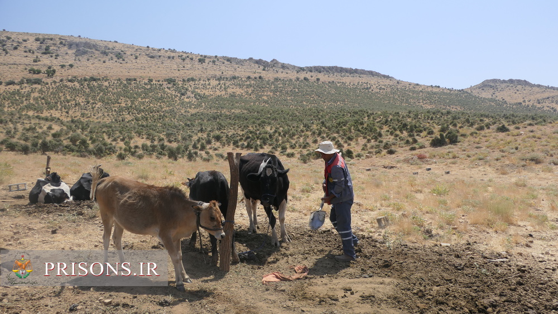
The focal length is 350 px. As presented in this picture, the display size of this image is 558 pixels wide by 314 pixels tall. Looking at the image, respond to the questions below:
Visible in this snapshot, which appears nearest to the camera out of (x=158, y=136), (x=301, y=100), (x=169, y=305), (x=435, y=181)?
(x=169, y=305)

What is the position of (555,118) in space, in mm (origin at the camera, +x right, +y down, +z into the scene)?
(32078, -4467, 40281)

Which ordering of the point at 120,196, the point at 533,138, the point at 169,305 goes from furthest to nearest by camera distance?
the point at 533,138
the point at 120,196
the point at 169,305

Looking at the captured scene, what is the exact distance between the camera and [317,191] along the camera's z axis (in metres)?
14.8

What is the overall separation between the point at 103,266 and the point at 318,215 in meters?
4.22

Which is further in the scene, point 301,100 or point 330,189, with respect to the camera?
point 301,100

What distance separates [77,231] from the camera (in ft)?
27.0

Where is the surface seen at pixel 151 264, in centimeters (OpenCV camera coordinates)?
(-245, 206, 666)

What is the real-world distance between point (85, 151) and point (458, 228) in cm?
2705

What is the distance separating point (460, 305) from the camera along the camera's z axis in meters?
5.28

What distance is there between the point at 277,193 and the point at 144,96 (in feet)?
214

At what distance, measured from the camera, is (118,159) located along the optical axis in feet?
84.8

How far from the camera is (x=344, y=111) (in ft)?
180

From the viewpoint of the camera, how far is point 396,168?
26125 millimetres

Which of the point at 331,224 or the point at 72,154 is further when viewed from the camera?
the point at 72,154

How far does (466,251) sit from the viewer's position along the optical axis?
764 centimetres

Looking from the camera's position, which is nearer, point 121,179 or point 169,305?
point 169,305

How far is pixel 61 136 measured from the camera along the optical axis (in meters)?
35.1

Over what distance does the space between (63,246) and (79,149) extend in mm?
24169

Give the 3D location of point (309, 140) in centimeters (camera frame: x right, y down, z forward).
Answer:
(360, -188, 4038)

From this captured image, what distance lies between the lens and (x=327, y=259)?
7258 millimetres

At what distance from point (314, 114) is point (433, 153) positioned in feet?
86.4

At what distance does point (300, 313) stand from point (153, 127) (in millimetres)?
44229
